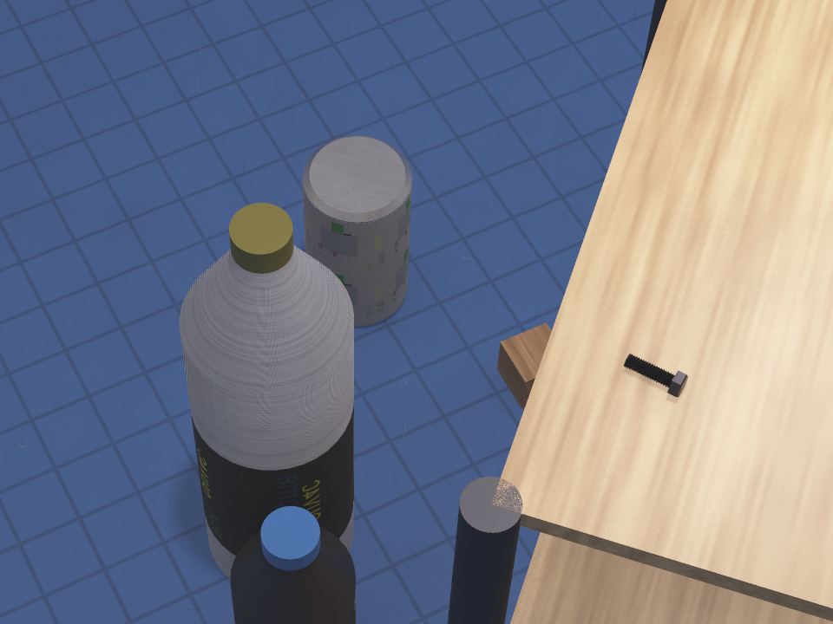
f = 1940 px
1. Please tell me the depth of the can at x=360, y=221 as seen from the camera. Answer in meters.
1.154
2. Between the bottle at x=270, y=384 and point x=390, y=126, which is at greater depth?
point x=390, y=126
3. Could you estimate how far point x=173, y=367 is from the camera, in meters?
1.234
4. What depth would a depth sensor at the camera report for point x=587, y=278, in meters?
0.642
